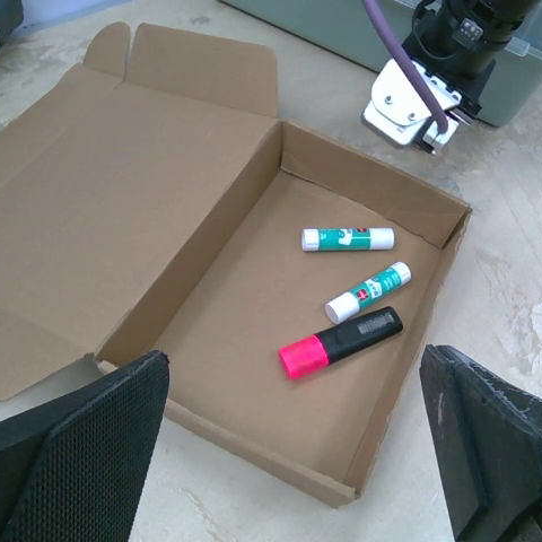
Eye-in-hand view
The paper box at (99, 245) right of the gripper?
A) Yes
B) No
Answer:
B
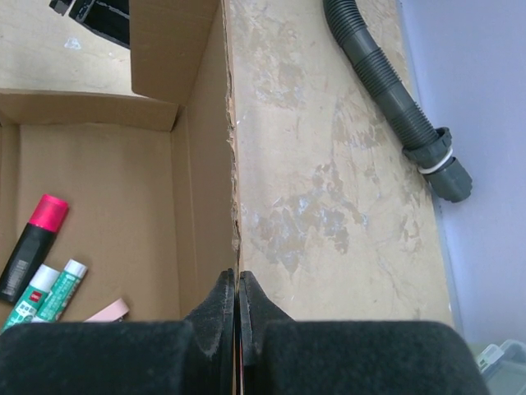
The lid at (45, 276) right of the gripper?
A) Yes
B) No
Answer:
B
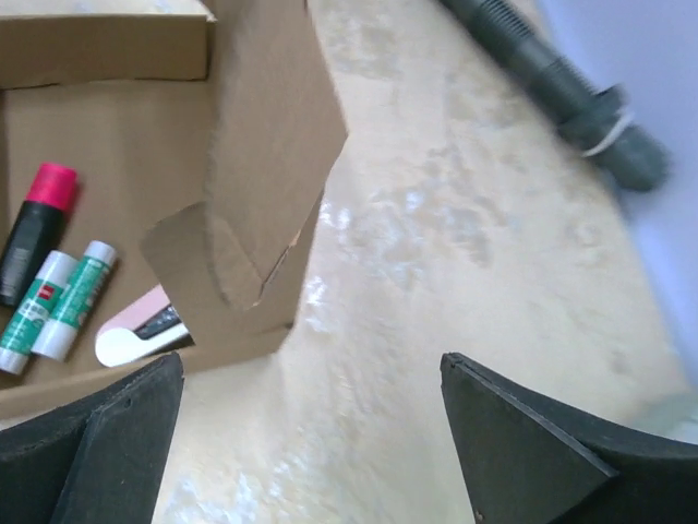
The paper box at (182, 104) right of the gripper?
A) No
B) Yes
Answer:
A
